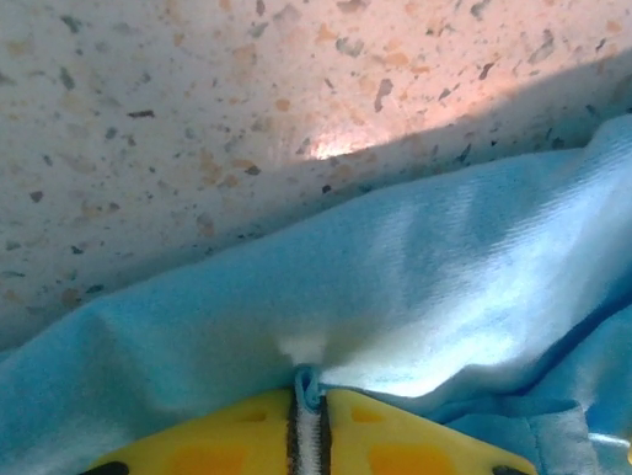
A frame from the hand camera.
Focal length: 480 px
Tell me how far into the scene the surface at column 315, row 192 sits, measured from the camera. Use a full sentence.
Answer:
The surface at column 315, row 192 sits 78 mm from the camera.
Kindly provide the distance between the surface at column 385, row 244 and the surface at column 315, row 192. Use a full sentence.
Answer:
The distance of the surface at column 385, row 244 from the surface at column 315, row 192 is about 14 mm.
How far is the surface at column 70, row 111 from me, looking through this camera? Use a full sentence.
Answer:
The scene depth at the surface at column 70, row 111 is 60 mm.
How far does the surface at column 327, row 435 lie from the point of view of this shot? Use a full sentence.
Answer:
In this image, the depth of the surface at column 327, row 435 is roughly 78 mm.
